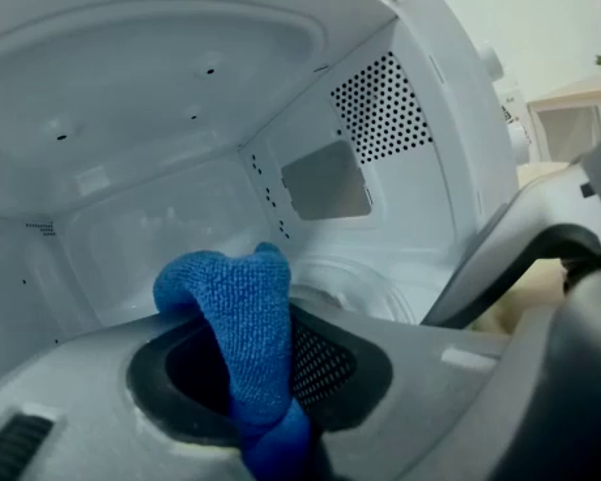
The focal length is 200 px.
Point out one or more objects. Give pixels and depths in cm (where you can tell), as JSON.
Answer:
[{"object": "glass turntable plate", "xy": [376, 288]}, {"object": "open microwave", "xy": [113, 93], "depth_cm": 6.4}, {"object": "blue cloth", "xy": [241, 322], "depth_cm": 6.3}]

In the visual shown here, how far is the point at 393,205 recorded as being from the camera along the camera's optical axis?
157mm

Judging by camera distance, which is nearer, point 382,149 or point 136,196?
point 382,149

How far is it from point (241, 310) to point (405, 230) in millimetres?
147

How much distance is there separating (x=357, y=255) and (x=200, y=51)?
21.6 centimetres

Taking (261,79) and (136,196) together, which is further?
(136,196)

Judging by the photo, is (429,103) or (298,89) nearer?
(429,103)

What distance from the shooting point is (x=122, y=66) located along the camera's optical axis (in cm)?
5.0

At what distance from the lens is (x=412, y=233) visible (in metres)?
0.158

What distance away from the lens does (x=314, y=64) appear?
0.114m

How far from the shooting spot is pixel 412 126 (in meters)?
0.115

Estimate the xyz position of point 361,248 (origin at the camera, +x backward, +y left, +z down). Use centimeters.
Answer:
(-20.2, -6.1, 0.9)

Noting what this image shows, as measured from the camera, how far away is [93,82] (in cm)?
4.7

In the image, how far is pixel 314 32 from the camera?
0.248 ft

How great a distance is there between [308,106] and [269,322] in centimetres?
17.8

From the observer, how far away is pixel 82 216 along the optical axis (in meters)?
0.150

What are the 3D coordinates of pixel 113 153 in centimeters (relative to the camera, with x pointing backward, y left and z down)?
(-12.1, 17.5, -7.7)

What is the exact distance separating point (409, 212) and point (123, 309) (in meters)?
0.341
